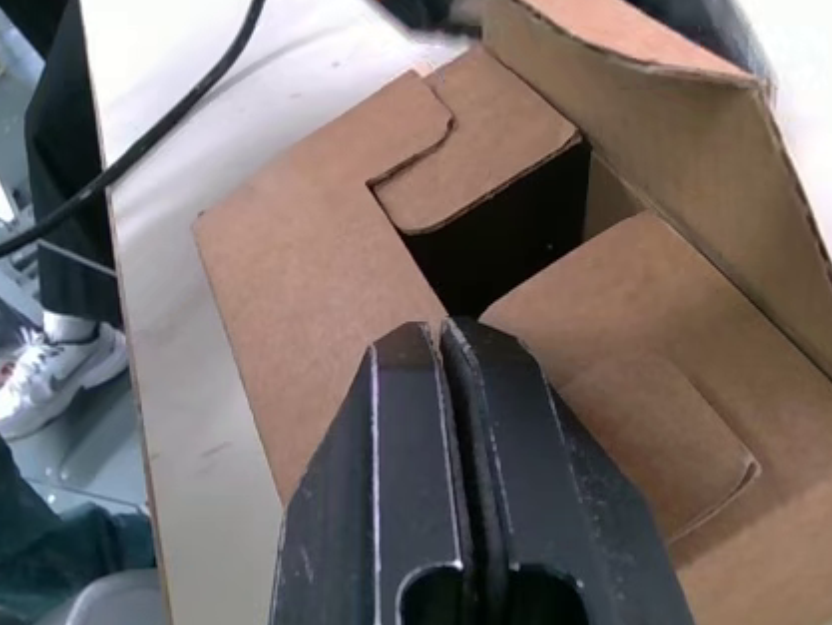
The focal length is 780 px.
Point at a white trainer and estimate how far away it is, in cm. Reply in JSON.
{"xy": [50, 372], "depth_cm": 127.4}
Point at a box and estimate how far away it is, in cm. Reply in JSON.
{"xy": [583, 188], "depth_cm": 13.8}
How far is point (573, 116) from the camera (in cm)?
13.1
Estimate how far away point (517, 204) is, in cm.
13.6
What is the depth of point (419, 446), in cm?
6.8
